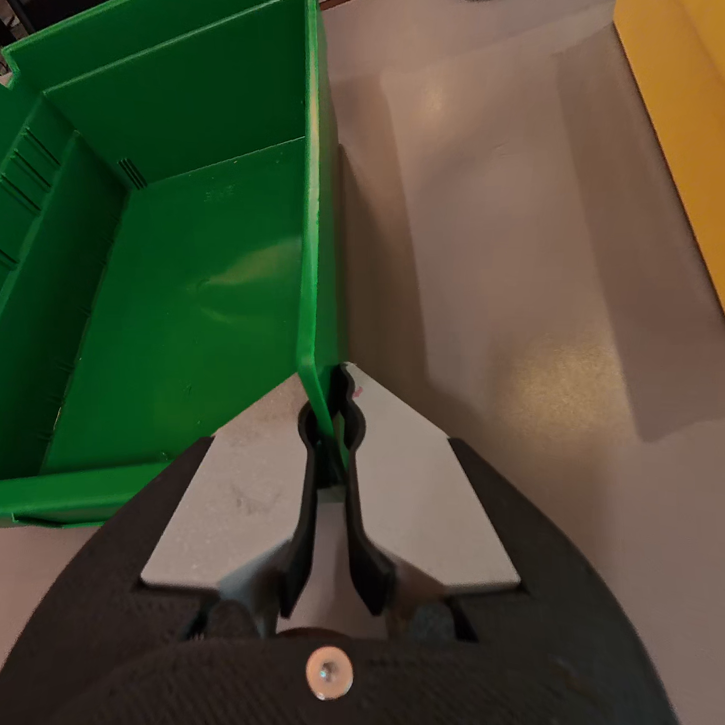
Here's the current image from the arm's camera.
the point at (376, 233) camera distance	10.1 inches
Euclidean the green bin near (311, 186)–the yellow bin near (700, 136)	7.5 inches
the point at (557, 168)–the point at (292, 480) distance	10.1 inches
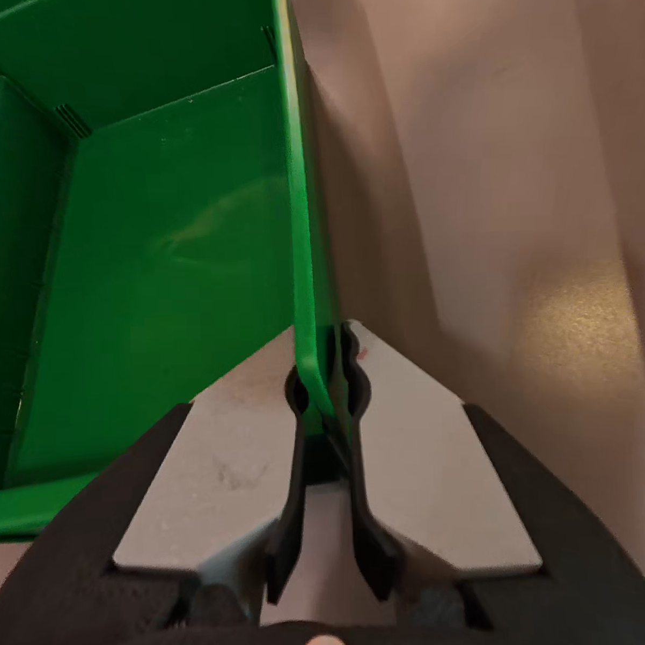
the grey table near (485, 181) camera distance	8.7 inches
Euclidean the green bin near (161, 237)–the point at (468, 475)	9.3 inches
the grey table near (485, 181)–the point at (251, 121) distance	5.9 inches
